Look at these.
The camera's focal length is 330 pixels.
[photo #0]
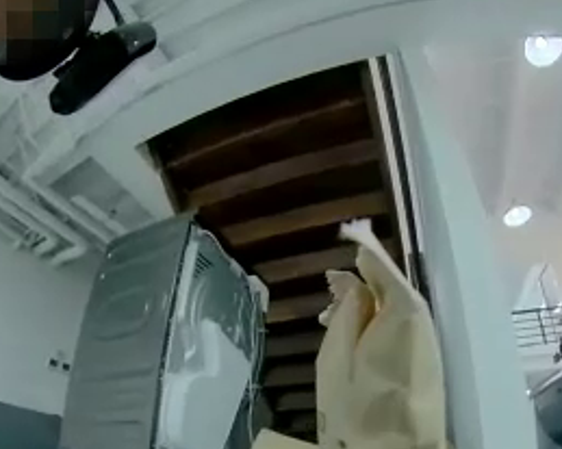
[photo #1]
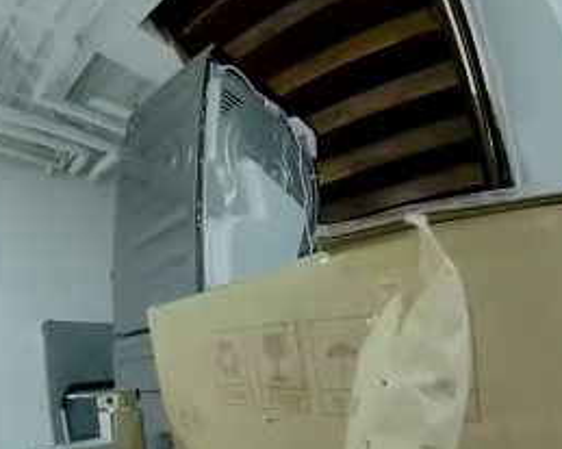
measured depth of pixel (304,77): 1.71 m
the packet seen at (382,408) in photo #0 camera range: 0.06 m
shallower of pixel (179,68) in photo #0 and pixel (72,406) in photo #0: pixel (72,406) in photo #0
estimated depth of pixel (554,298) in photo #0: 4.09 m
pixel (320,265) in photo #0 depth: 1.90 m
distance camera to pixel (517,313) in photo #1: 0.14 m
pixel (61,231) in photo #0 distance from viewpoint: 2.22 m
